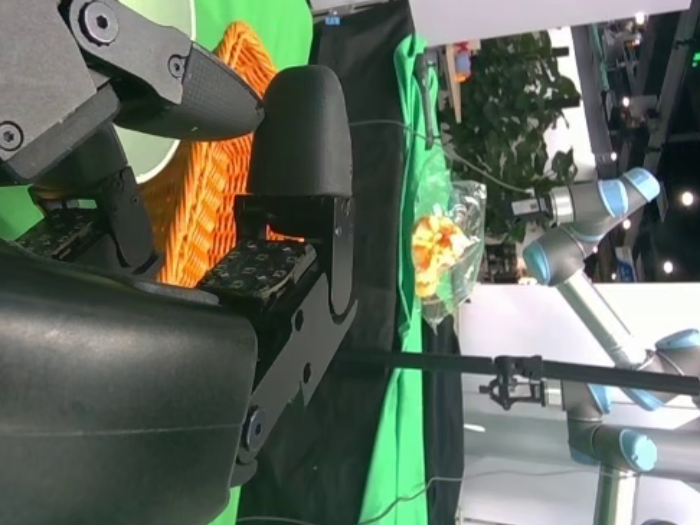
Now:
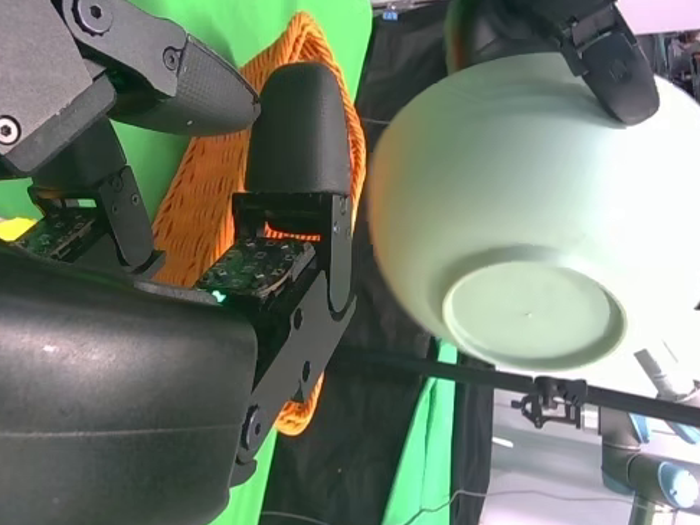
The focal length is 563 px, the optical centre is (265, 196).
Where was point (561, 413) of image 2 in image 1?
[526, 393]
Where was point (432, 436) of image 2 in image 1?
[403, 425]
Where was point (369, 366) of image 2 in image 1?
[336, 362]
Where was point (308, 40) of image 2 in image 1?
[246, 47]
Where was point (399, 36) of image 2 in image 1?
[343, 40]
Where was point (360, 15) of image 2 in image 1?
[301, 22]
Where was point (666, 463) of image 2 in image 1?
[626, 431]
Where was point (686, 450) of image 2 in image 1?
[644, 417]
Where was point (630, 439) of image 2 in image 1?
[592, 411]
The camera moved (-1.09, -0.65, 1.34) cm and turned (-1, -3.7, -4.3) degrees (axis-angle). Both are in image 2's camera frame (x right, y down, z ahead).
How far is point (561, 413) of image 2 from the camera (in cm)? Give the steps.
Same point in image 1: (526, 393)
Lens distortion: small
Without the rotation = (526, 393) rotated by (1, 3.7, 4.3) degrees = (554, 409)
Parallax in x = 554 - 561 = -7 px, too small to triangulate
Estimated depth ~ 133.5 cm
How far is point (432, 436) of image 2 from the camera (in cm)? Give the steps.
Same point in image 1: (403, 425)
Lens distortion: small
Without the rotation = (403, 425) rotated by (1, 3.7, 4.3) degrees = (424, 429)
Parallax in x = 424 - 432 = -8 px, too small to triangulate
Estimated depth ~ 87.5 cm
